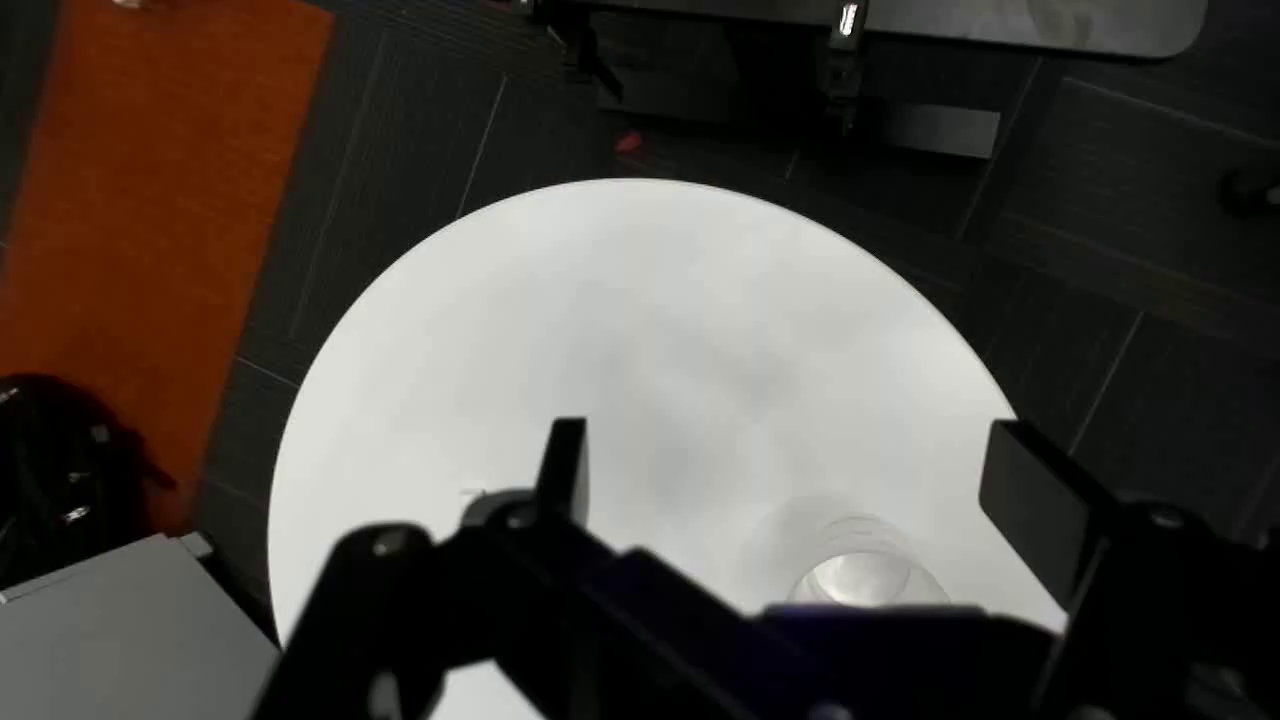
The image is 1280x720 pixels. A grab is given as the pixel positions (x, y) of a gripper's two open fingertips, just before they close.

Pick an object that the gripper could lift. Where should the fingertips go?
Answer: [[848, 512], [853, 562]]

